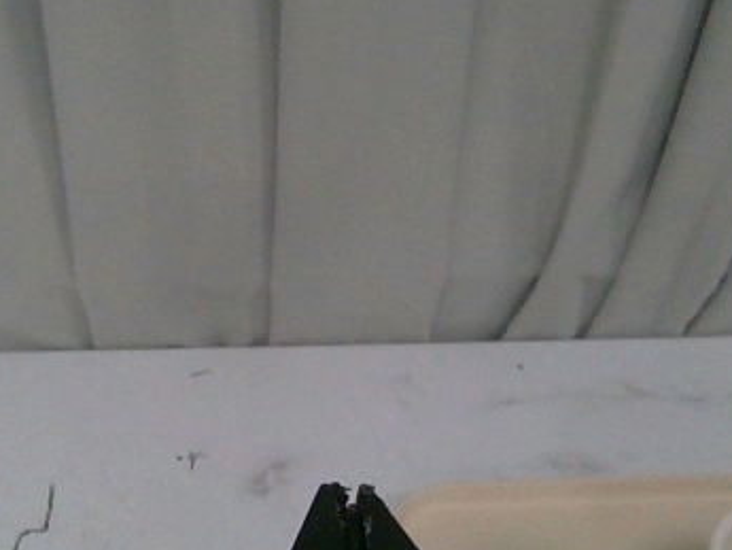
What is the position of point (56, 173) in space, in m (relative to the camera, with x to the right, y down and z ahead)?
(-0.173, -0.057, 0.460)

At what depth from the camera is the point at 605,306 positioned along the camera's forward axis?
58.1 cm

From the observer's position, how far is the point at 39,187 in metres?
0.462

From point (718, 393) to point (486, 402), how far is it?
148 mm

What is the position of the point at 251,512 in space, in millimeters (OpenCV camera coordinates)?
(-60, 125, 438)

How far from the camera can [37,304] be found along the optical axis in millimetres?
515

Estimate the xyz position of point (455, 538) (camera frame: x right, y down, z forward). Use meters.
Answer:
(0.045, 0.134, 0.433)

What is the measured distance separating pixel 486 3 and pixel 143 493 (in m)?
0.313

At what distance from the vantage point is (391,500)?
45.5 cm

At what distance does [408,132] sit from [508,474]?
0.196 metres

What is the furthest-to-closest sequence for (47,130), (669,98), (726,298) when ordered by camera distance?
(726,298), (669,98), (47,130)

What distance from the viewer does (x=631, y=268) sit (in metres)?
0.560

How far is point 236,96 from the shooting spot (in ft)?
1.457

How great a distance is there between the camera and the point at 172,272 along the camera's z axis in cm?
51.0

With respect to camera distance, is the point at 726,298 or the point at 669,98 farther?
the point at 726,298

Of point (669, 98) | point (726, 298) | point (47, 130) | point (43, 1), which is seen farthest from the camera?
point (726, 298)

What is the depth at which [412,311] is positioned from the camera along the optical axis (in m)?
0.558

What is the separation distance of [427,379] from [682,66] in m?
0.231

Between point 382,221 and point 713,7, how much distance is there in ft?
0.659

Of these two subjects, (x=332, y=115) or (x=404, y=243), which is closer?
(x=332, y=115)

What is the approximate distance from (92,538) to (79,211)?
0.182m

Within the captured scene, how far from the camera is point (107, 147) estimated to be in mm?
448

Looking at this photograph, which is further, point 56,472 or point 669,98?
point 669,98
